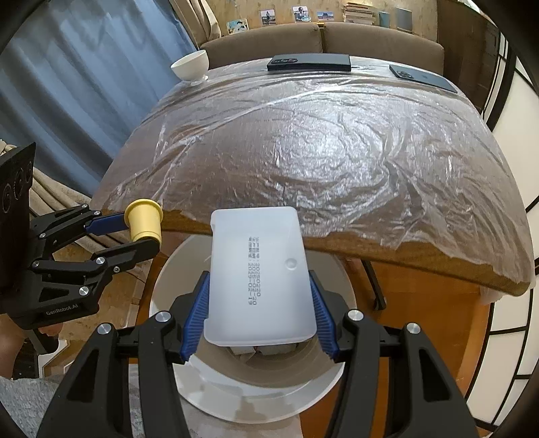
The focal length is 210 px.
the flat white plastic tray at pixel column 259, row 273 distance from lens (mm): 109
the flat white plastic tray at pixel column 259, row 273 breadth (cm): 5
